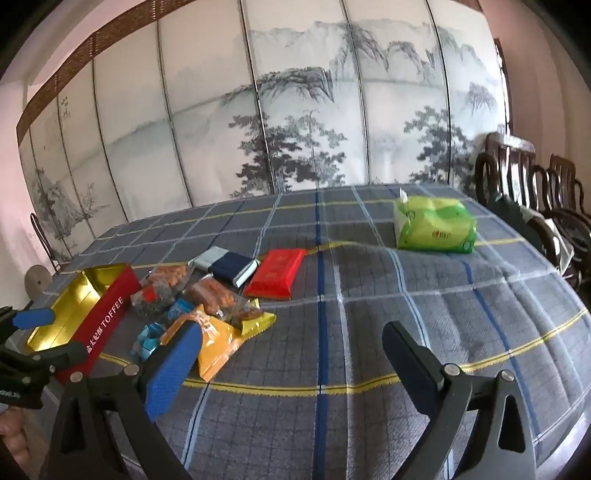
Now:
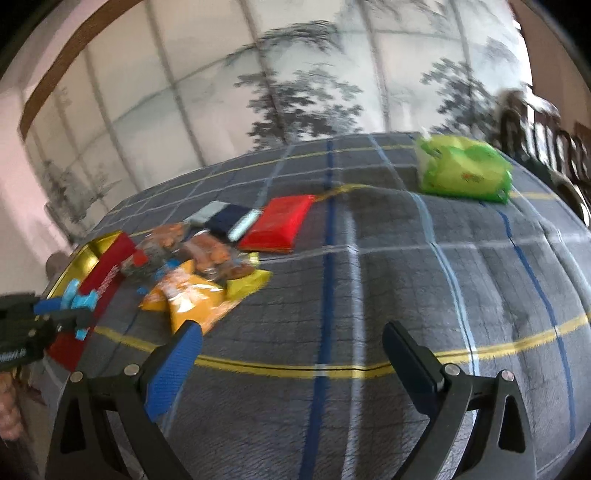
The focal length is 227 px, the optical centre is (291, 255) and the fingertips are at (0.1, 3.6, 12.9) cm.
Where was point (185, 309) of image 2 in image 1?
[207, 345]
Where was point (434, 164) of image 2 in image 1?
[409, 225]
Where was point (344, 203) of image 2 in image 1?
[332, 257]
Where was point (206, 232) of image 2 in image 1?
[211, 276]
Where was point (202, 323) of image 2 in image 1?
[220, 355]
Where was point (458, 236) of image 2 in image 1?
[425, 285]
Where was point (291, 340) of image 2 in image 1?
[296, 368]
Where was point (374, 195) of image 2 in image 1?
[358, 252]
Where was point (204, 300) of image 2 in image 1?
[221, 337]
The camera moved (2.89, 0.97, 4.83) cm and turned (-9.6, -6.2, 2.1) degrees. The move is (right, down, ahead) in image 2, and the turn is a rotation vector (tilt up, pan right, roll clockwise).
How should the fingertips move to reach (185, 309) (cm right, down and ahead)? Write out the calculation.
In image 1: (207, 345)
Lens distortion: significant, but it mostly cancels in the depth
Corrected for the turn = (207, 345) rotated by (9.6, 6.2, -2.1) degrees = (240, 304)
Shift in x = 240 - 185 = 55 px
Pixels from centre = 240 - 291 = -51 px
Depth = (focal length * move right - pixels from centre * move ahead) / shift = (227 * 2.89 - (-51) * 4.83) / 55 = (656.03 - (-246.33)) / 55 = 902.36 / 55 = 16.4 cm
Right of the camera: about -8.4 cm
Down from the camera: about 4.4 cm
From the fingertips = (right, down, depth) - fingertips = (-8.4, 4.4, 16.4) - (0.1, 3.6, 12.9) = (-8.5, 0.8, 3.5) cm
Would closing now pinch that exact spot? no
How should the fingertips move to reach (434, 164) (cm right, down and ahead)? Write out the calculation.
In image 1: (409, 225)
Lens distortion: too large to triangulate
Estimated depth: about 21.5 cm
Right of the camera: about 17.0 cm
Down from the camera: about -10.7 cm
From the fingertips = (right, down, depth) - fingertips = (17.0, -10.7, 21.5) - (0.1, 3.6, 12.9) = (16.9, -14.3, 8.6) cm
Would closing now pinch that exact spot? no
